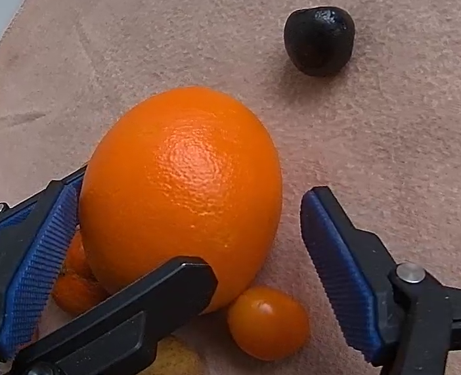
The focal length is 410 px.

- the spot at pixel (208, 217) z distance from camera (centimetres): 10.9
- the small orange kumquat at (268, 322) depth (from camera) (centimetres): 12.0
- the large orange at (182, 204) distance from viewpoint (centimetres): 10.7
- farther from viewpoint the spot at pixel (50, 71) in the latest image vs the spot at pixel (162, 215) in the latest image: spot at pixel (50, 71) in the latest image
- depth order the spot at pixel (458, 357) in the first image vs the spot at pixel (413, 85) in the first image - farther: spot at pixel (413, 85) in the first image
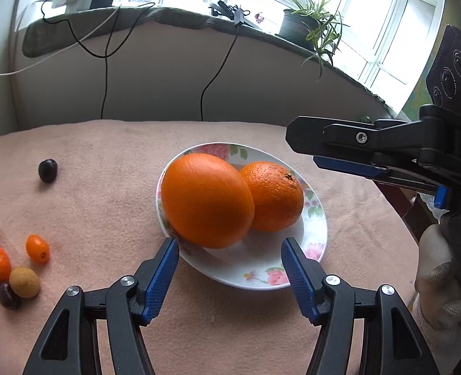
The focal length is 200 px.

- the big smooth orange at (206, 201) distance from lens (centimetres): 12.9
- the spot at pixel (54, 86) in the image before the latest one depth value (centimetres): 22.0
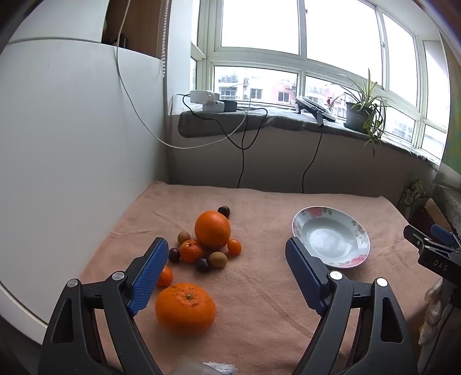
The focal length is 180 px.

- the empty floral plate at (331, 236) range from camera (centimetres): 32.6
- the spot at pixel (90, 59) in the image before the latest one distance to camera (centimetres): 26.5
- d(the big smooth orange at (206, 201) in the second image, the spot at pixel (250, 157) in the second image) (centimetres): 14.0
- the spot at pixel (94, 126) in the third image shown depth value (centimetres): 23.5
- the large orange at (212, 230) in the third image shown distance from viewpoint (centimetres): 28.9
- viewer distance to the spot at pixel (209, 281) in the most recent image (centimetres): 24.9
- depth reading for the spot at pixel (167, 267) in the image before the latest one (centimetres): 9.5
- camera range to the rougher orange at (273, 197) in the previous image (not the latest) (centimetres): 16.8
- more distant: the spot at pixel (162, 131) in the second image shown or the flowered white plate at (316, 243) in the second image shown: spot at pixel (162, 131) in the second image shown
